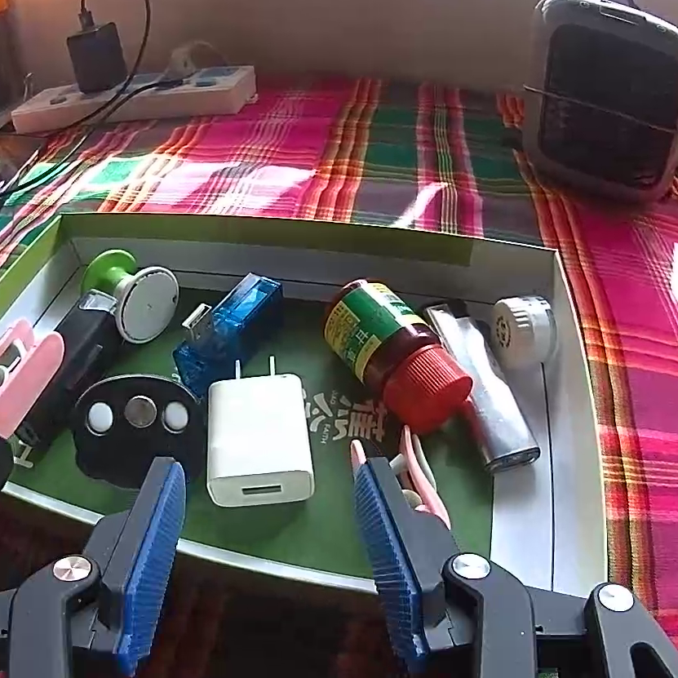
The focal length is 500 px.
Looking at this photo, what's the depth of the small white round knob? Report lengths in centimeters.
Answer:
Around 17.2 cm
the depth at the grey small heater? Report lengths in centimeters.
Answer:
Around 23.4 cm
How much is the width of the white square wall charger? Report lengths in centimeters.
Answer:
Around 3.3 cm
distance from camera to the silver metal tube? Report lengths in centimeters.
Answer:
Around 17.2 cm
